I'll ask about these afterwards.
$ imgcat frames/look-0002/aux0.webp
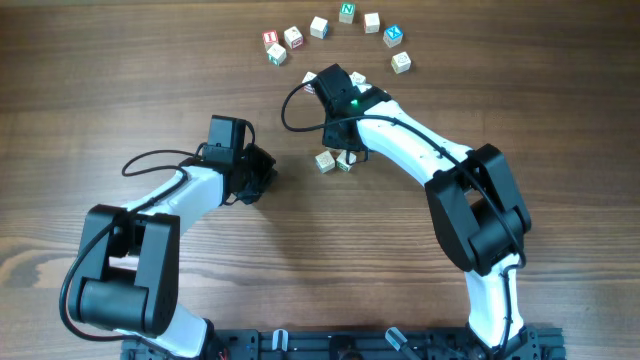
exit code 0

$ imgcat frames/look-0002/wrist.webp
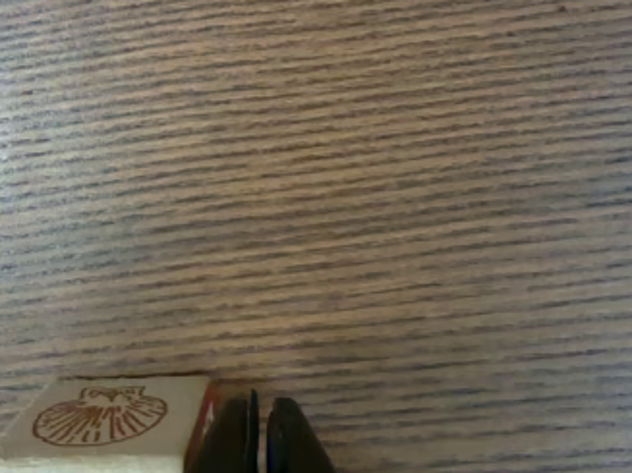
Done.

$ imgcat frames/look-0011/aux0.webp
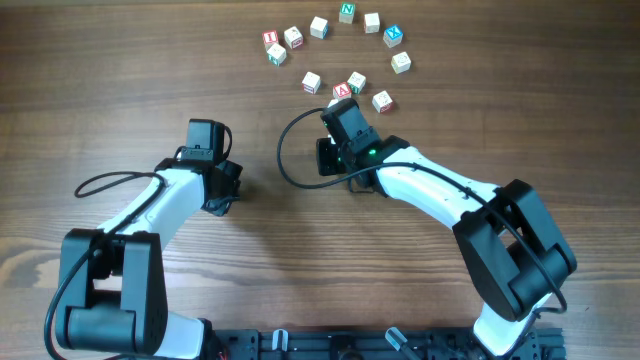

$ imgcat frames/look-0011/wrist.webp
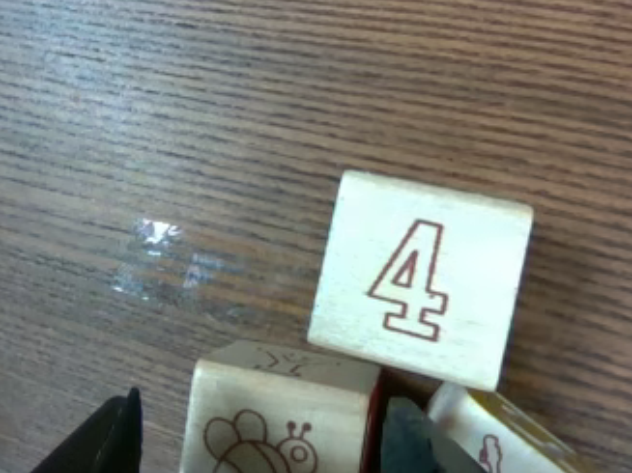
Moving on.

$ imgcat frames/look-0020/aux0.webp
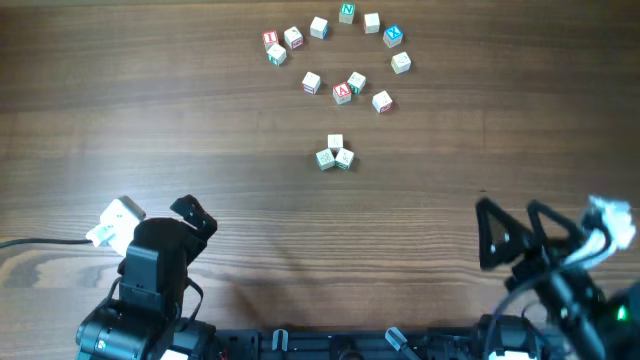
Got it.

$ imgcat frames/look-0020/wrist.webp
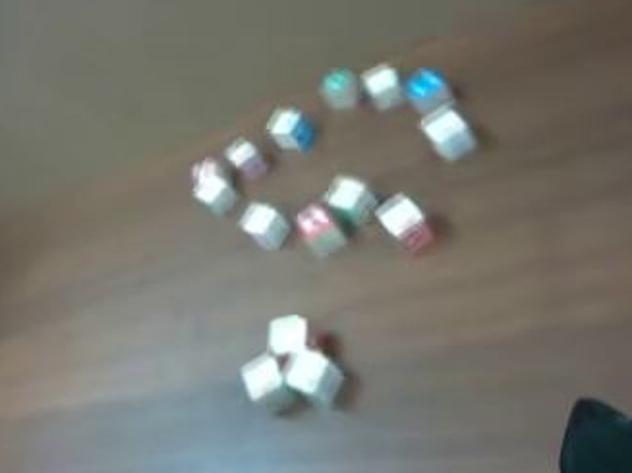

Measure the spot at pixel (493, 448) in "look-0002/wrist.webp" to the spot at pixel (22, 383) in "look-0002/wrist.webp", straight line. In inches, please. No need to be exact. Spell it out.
Three inches.

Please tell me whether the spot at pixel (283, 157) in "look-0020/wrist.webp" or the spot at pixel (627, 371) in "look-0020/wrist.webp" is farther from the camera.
The spot at pixel (283, 157) in "look-0020/wrist.webp".

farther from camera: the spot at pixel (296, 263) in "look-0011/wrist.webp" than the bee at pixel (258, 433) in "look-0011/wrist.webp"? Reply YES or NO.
YES.

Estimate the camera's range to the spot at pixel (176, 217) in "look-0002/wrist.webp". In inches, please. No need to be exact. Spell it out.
Four inches.

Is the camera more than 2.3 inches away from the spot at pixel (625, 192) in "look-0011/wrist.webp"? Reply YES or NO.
YES.

